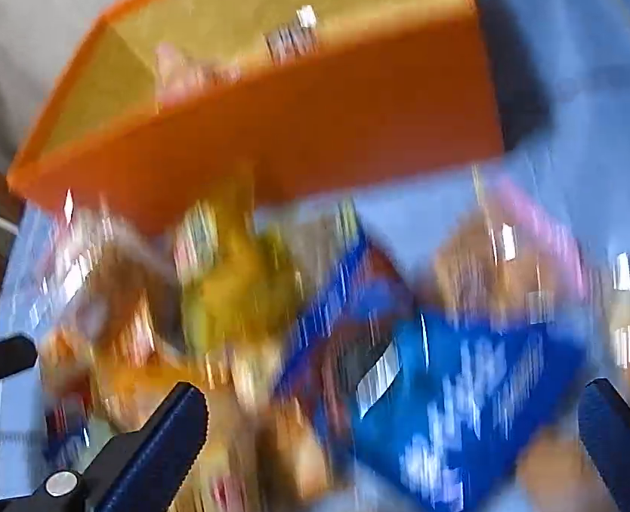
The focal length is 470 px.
Q: For the log: distance between the blue pack at <468, 405> and the spot at <400, 465>? Round it. Tell me briefly.
A: Looks like 4 cm.
Q: Is the camera closer to the spot at <38, 331> than to the spot at <400, 465>? Return a boolean.
A: False
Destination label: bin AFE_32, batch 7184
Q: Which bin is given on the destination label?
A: AFE_32
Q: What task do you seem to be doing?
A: I seem to be picking up packaged items and sorting them into a box.
Q: What's the depth of the spot at <249, 493> in this frame? Round it. Tell me briefly.
A: Around 19 cm.
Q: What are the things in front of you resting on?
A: They are resting on a light blue surface.
Q: Tell me the distance from the viewpoint to the blue pack at <468, 405>. Round it. Tell me briefly.
A: That's 16 cm.
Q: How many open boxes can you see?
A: One box
